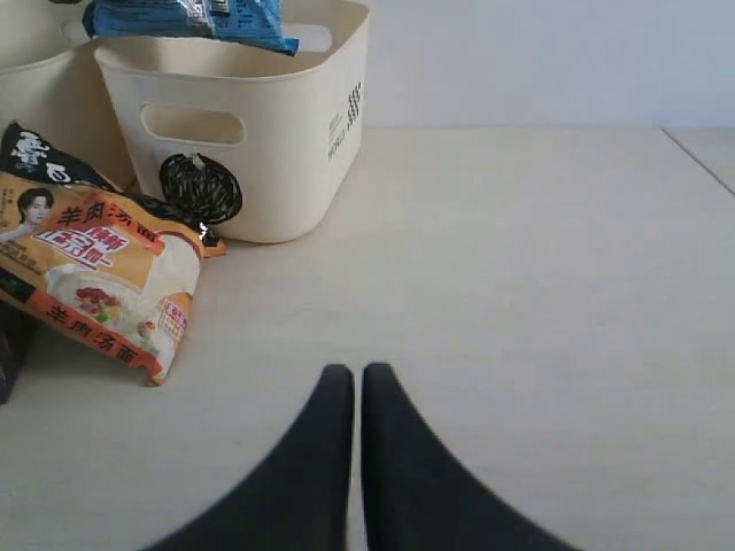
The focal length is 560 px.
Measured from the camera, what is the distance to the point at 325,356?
0.364 meters

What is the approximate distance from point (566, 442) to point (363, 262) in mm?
201

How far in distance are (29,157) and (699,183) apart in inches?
22.63

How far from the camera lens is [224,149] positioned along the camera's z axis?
1.336ft

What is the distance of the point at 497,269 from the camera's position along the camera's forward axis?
17.33 inches

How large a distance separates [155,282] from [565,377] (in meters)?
0.261

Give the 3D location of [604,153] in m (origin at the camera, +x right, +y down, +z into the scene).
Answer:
(0.255, -0.105, 0.608)

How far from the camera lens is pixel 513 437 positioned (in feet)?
1.032

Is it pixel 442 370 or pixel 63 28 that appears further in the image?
pixel 63 28

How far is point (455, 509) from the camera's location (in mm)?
68

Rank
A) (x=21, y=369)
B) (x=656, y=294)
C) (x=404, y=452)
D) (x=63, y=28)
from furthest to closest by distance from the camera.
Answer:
(x=63, y=28) → (x=656, y=294) → (x=21, y=369) → (x=404, y=452)

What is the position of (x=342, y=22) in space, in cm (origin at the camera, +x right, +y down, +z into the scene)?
(-2.2, -22.5, 55.7)

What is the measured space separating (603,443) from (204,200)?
1.049ft

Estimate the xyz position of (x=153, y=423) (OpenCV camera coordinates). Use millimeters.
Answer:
(-120, 97, 323)

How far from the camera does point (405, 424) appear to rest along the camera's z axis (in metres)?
0.090

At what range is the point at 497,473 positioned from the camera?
0.974 feet

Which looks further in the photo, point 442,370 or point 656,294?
point 656,294

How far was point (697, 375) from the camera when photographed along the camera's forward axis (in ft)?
1.156

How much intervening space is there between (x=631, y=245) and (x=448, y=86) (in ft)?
0.903

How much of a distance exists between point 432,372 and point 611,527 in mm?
124

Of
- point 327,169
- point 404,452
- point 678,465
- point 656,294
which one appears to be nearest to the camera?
point 404,452

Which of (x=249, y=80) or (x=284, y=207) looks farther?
(x=284, y=207)

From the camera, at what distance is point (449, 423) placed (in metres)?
0.322
